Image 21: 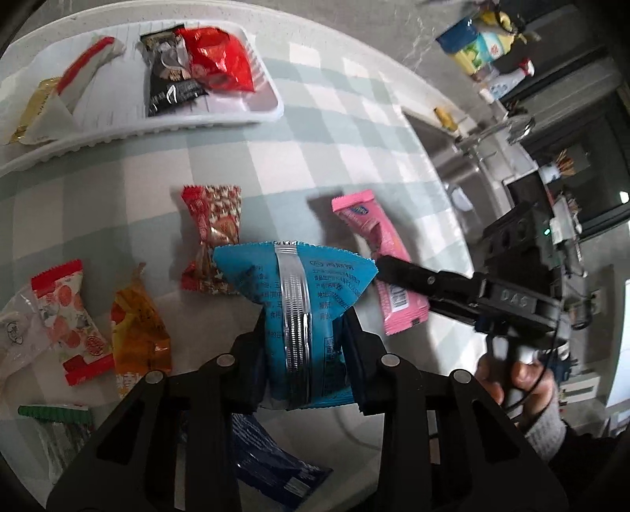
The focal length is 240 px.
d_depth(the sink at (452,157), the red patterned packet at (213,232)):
601 millimeters
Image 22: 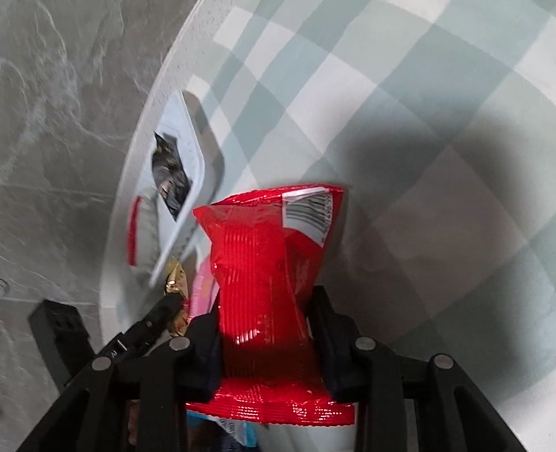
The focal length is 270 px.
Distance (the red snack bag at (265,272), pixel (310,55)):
164 millimeters
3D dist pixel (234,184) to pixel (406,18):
190 millimeters
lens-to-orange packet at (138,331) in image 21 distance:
104 millimeters
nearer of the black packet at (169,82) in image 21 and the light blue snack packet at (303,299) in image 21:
the light blue snack packet
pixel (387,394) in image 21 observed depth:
61 millimeters
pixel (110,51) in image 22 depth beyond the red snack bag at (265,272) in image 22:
137 millimeters
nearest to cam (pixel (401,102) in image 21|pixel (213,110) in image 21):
pixel (213,110) in image 21
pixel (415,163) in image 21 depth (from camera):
352 millimeters
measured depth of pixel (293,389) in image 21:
83 millimeters
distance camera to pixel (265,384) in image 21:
80 millimeters
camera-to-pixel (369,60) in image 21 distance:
350 millimeters
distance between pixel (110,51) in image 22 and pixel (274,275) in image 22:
360 millimeters
